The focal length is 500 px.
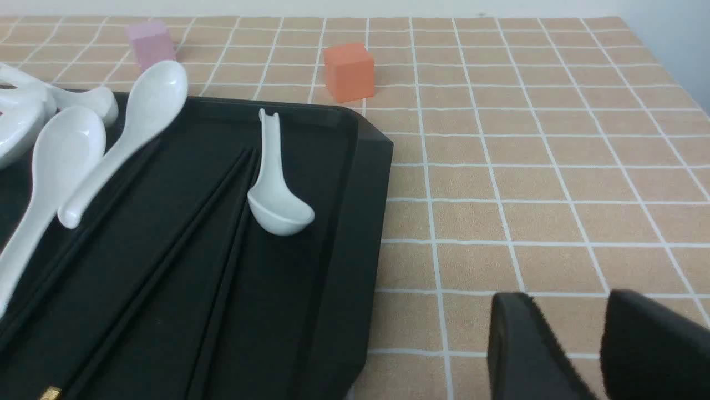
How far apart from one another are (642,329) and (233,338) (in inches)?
9.01

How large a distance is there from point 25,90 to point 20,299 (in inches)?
9.06

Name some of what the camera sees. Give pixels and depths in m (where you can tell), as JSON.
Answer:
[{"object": "lone spoon", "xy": [271, 194], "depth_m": 0.351}, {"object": "gold band", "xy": [51, 393]}]

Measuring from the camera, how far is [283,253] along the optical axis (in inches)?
13.00

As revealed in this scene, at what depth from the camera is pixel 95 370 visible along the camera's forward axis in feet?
0.883

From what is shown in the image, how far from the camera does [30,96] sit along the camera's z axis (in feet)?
1.401

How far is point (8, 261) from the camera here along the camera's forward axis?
303mm

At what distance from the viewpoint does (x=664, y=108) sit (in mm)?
459

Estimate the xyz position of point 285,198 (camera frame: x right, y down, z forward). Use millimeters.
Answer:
(-56, -8, 349)

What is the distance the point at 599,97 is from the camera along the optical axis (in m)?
0.477

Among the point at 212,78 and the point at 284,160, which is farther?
the point at 212,78

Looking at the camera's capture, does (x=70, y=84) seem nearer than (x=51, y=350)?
No

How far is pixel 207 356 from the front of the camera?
27.3 centimetres

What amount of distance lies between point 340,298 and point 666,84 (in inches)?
16.32

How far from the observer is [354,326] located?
0.259 meters

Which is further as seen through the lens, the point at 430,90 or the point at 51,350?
the point at 430,90

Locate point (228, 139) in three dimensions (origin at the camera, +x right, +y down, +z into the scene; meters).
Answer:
(-0.116, -0.060, 0.429)

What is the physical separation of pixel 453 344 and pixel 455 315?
0.020 meters
